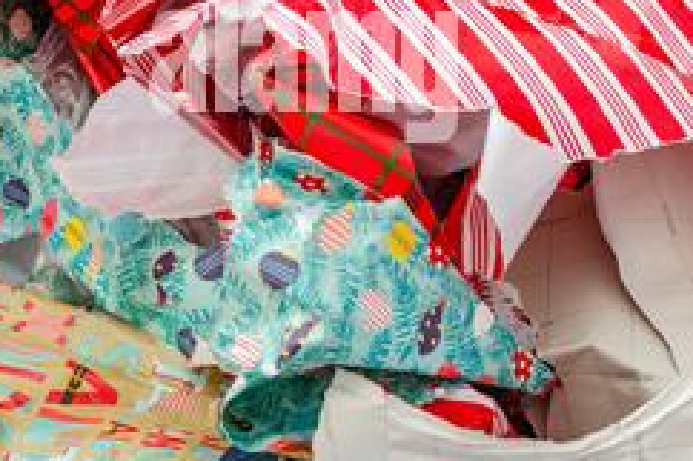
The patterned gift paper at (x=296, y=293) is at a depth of 1.19 meters.
